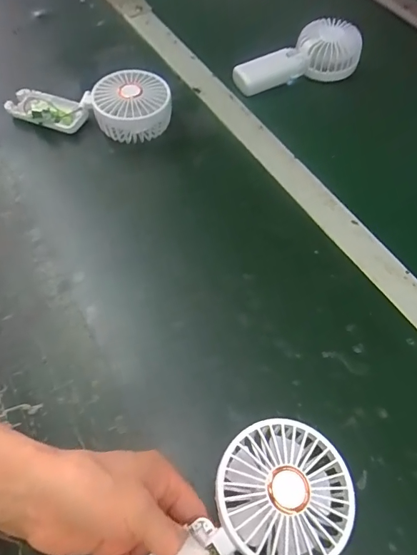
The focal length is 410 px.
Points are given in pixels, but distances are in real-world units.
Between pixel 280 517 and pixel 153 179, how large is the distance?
33.3 centimetres

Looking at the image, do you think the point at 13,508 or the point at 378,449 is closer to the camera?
the point at 13,508

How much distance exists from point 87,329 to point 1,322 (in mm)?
75

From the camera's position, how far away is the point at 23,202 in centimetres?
42.8

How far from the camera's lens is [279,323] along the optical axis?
0.36 metres

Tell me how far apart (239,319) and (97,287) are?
13.1 cm

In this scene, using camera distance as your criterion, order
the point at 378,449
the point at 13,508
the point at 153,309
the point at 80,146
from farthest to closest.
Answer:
the point at 80,146, the point at 153,309, the point at 378,449, the point at 13,508

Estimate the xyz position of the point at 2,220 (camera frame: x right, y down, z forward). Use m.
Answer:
(-0.210, -0.058, 0.417)

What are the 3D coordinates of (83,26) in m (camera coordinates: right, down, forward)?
(-0.189, -0.379, 0.617)

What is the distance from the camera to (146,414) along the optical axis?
0.32 metres

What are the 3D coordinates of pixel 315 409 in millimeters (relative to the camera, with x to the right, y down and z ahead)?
(86, 106, 330)

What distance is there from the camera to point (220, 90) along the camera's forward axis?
21.27 inches

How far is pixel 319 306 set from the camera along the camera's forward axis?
37.2 centimetres

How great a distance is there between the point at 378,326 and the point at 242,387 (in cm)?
13.7

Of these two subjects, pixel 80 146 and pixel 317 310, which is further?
pixel 80 146

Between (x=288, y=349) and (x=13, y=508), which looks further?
(x=288, y=349)

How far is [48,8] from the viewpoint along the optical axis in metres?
0.62

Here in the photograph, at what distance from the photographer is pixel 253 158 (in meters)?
0.47

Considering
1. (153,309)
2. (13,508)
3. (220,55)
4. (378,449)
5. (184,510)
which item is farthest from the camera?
(220,55)

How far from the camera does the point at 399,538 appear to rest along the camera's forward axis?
0.29 metres

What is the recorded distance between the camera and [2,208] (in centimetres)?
42.4

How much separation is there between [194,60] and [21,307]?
404 millimetres
